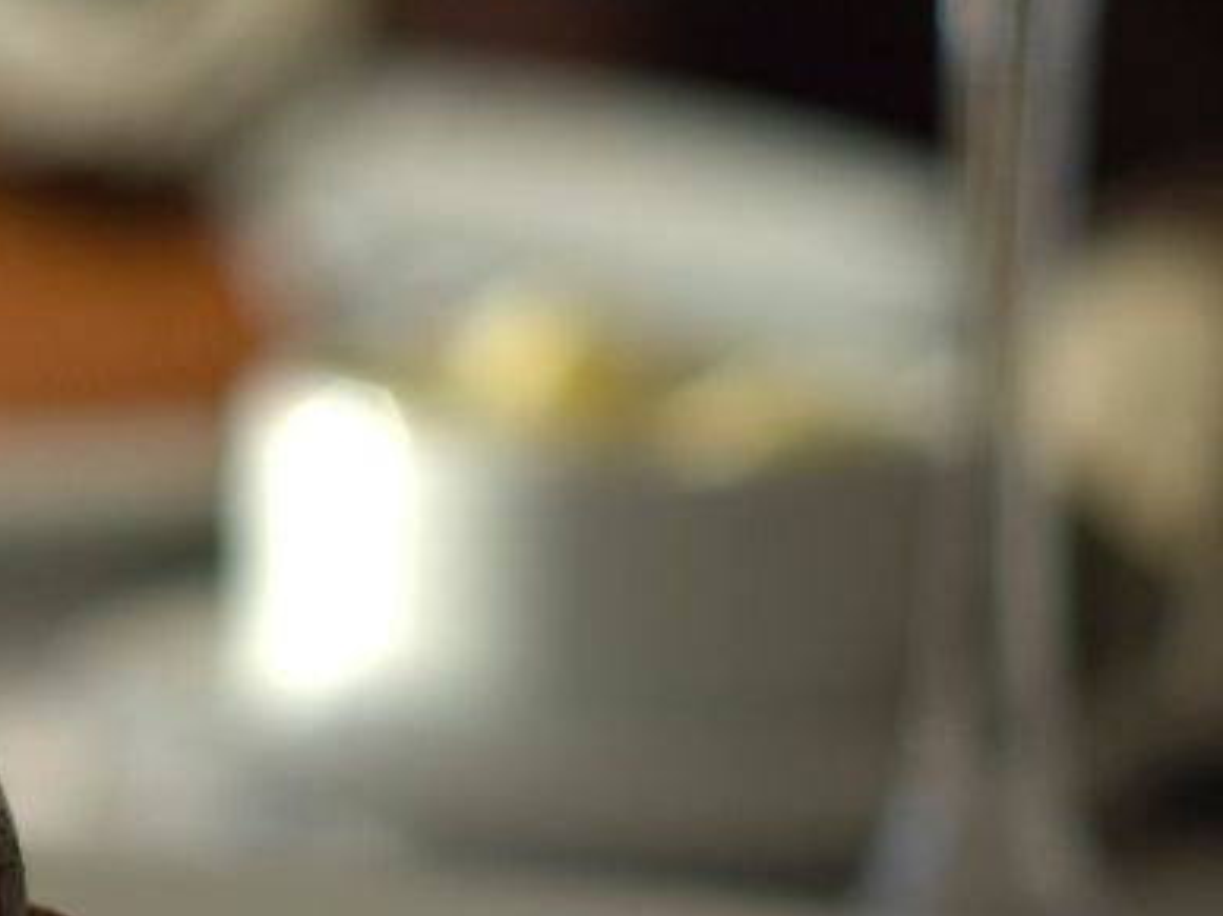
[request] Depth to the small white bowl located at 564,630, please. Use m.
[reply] 0.78 m
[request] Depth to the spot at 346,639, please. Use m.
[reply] 0.79 m
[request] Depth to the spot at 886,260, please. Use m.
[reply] 1.09 m
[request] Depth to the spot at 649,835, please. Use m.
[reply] 0.77 m
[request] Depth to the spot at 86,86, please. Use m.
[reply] 1.20 m
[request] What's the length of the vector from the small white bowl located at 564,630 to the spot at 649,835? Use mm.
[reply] 26 mm
